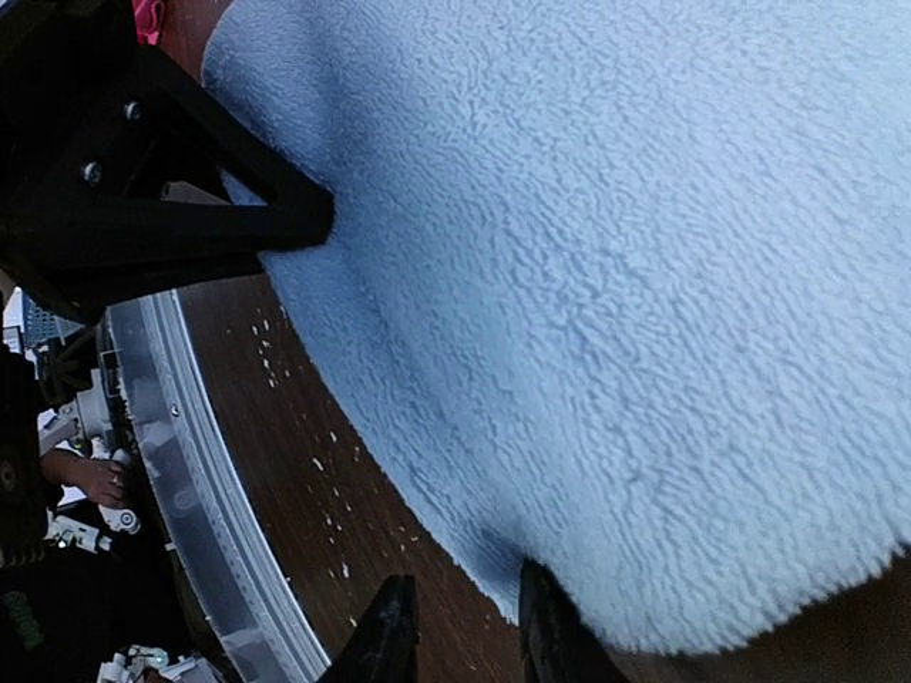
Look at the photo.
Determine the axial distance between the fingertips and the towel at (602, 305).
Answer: about 0.6 centimeters
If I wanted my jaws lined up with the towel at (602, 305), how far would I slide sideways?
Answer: right: 2.0 centimeters
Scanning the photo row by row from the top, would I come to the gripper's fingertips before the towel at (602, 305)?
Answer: no
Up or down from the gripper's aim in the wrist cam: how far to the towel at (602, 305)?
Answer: up: 6.3 centimeters
